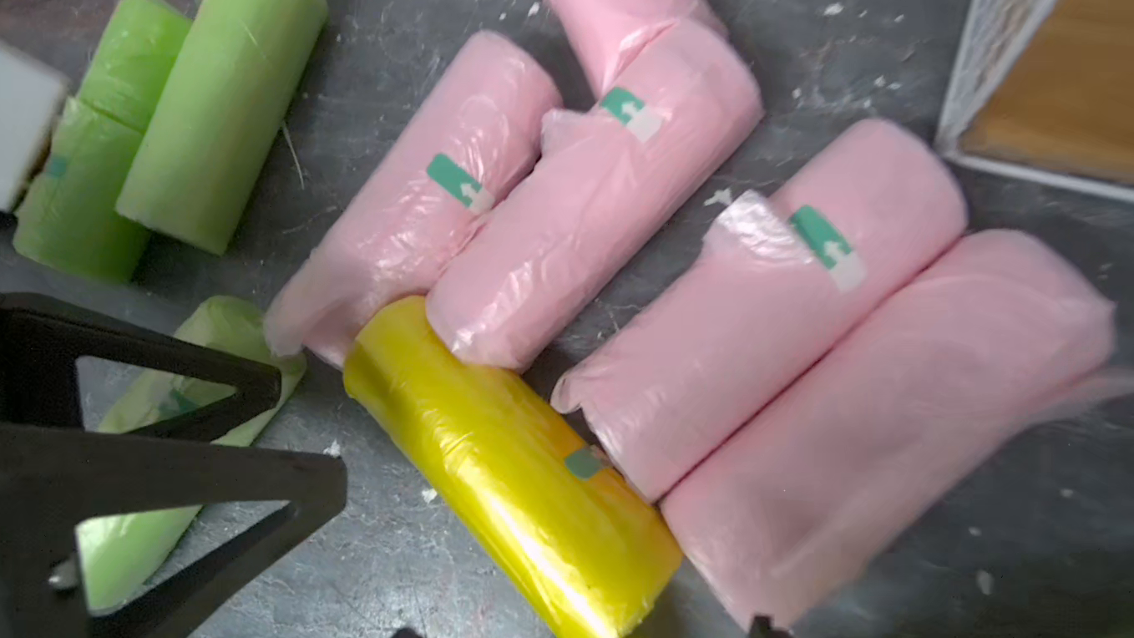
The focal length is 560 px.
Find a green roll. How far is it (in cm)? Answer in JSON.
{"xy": [262, 7], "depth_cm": 26.3}
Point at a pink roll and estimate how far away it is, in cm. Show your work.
Location: (463, 153)
Opposite edges: (315, 351), (532, 59)
Size in the image = √((532 - 315)² + (351 - 59)²) = 364 px
Actual size ≈ 13.2 cm
Depth = focal length · actual size / size in the image = 560 · 13.2 / 364 = 20.3 cm
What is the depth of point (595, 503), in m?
0.178
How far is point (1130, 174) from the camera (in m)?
0.192
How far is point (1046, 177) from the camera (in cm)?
20.1
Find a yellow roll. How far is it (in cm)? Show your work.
Location: (579, 543)
Opposite edges: (382, 311), (643, 616)
Size in the image = √((643 - 382)² + (616 - 311)²) = 401 px
Actual size ≈ 13.1 cm
Depth = focal length · actual size / size in the image = 560 · 13.1 / 401 = 18.3 cm
